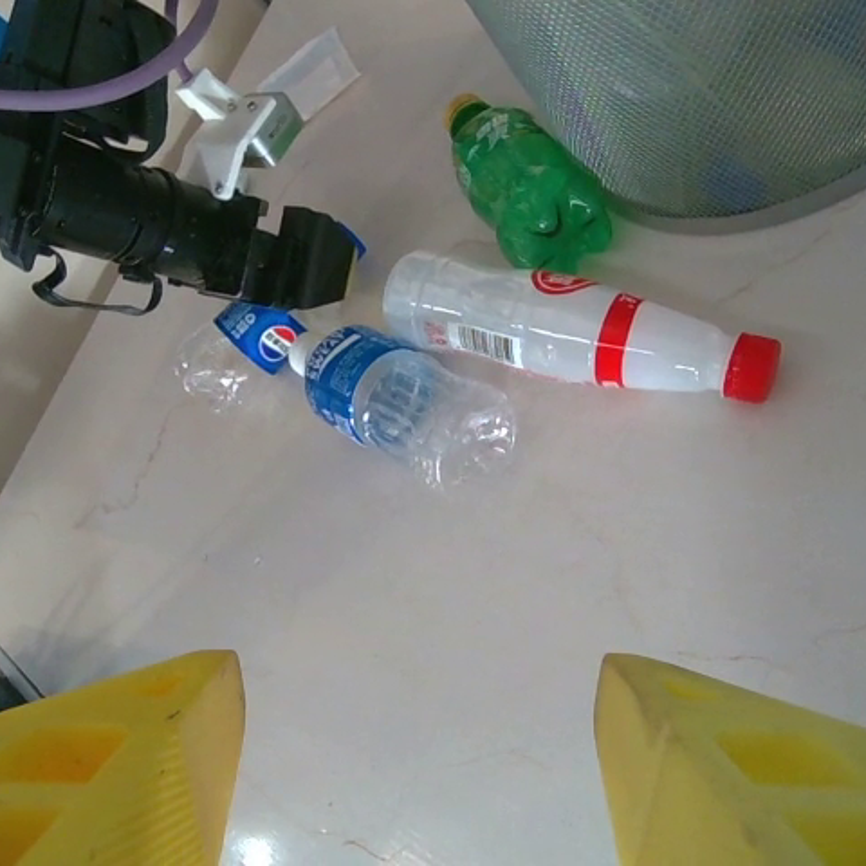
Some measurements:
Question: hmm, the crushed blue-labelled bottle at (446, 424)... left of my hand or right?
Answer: right

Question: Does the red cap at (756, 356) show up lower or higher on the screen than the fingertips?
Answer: higher

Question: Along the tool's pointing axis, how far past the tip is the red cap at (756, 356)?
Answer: 223 mm

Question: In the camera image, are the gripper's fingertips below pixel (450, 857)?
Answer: no

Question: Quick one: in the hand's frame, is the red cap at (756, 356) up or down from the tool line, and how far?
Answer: down by 36 mm

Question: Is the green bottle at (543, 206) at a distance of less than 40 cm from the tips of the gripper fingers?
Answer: yes

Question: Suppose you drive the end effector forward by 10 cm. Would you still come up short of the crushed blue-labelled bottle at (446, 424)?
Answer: yes

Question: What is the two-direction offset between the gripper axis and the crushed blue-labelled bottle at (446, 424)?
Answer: right by 15 mm, then down by 85 mm

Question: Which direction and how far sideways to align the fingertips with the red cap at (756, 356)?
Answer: right by 148 mm

